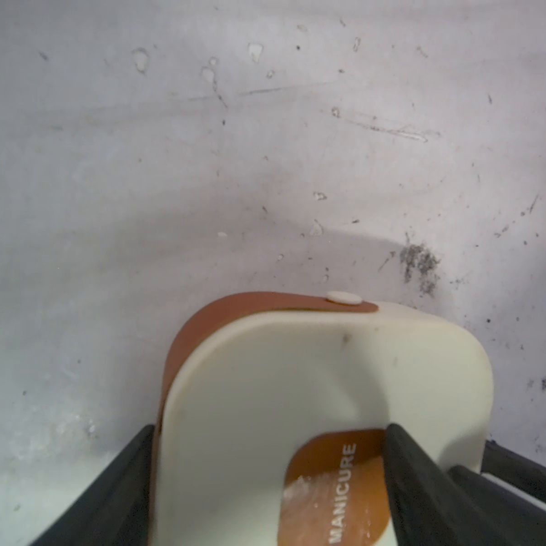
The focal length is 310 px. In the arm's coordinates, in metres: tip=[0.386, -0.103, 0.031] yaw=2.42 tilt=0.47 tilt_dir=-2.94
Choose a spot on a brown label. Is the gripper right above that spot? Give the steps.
Brown label: pixel (337, 492)
Spot straight below the gripper: (276, 442)
Gap right in the image ~ 0.016 m
Gap up in the image ~ -0.012 m
Image right, in the arm's axes = (cos(yaw), sin(yaw)) = (cos(2.42), sin(2.42)) = (-0.751, 0.661)
Image up, in the arm's axes = (-sin(yaw), cos(yaw)) = (-0.661, -0.751)
Move = gap right * image right + gap up * image up = 0.016 * (-0.751, 0.661) + (-0.012) * (-0.661, -0.751) = (-0.004, 0.020) m
Goal = tip + move = (0.386, -0.103) + (-0.004, 0.020) = (0.382, -0.083) m
Distance to move = sqrt((-0.004)**2 + 0.020**2) = 0.02040 m
Lined up (within 0.02 m)? 0.02040 >= 0.02, so no
